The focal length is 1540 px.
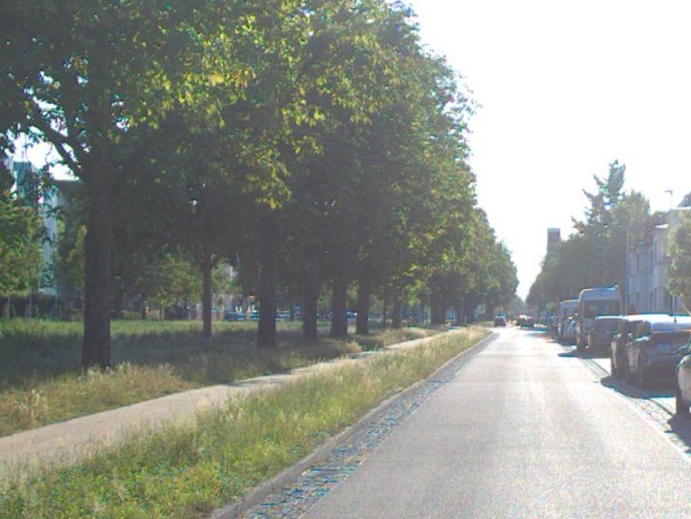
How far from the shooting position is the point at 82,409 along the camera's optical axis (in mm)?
22592

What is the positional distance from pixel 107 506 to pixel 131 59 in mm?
12791

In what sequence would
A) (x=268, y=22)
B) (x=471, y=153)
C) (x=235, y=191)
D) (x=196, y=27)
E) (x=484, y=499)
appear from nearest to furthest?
(x=484, y=499)
(x=196, y=27)
(x=268, y=22)
(x=235, y=191)
(x=471, y=153)

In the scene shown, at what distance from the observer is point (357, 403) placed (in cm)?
2413

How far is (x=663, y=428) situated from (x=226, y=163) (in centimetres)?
1515

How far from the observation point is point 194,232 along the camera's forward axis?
1558 inches

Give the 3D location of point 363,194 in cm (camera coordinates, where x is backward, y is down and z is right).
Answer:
(-5504, -219, 67)

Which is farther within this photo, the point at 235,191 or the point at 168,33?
the point at 235,191

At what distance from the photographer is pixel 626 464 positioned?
17.1 m

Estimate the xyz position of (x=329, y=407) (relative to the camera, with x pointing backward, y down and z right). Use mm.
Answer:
(-22184, 2014, -227)

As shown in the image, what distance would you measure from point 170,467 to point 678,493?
15.5 feet

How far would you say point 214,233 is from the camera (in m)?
41.8

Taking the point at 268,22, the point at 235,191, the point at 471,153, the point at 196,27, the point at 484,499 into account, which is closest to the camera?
the point at 484,499

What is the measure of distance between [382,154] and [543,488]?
3833cm

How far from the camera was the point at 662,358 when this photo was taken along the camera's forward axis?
110ft

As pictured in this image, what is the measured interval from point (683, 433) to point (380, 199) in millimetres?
31589

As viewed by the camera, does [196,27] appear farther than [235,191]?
No

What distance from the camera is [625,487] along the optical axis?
14556mm

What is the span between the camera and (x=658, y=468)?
652 inches

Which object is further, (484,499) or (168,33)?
(168,33)

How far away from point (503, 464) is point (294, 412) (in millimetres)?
4953

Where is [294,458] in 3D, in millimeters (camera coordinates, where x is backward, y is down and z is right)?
(-16673, 2033, -532)

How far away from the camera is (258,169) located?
34175 mm
